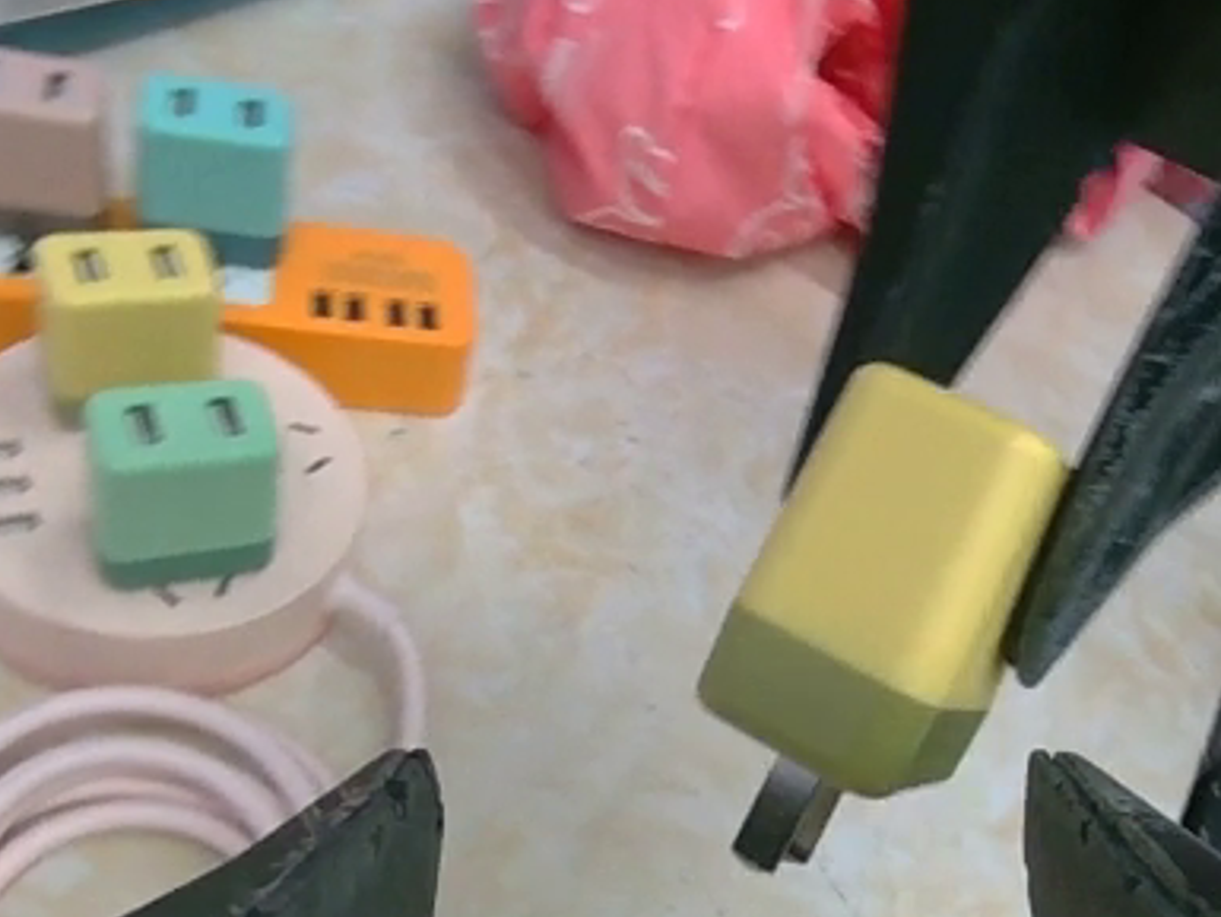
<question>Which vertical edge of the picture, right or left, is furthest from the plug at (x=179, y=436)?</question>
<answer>right</answer>
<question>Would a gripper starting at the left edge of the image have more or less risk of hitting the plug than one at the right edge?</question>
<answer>more</answer>
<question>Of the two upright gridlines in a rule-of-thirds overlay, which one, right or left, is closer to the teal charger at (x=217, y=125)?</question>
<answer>left</answer>
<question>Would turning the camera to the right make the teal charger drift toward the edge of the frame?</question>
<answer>yes</answer>
